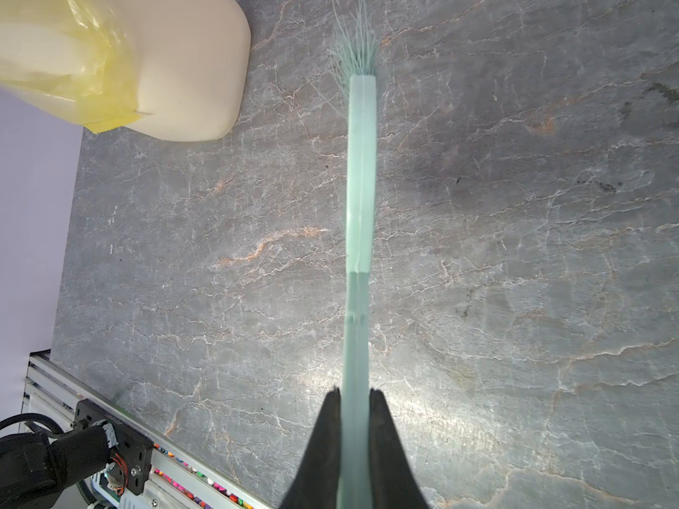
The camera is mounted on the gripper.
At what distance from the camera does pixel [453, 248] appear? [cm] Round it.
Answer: 26 centimetres
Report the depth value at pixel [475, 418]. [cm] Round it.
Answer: 25 centimetres
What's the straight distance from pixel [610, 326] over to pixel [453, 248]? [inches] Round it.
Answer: 5 inches
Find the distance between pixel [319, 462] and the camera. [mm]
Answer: 67 millimetres
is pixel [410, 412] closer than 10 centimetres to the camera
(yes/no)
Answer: no
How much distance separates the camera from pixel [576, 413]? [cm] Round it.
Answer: 21 centimetres
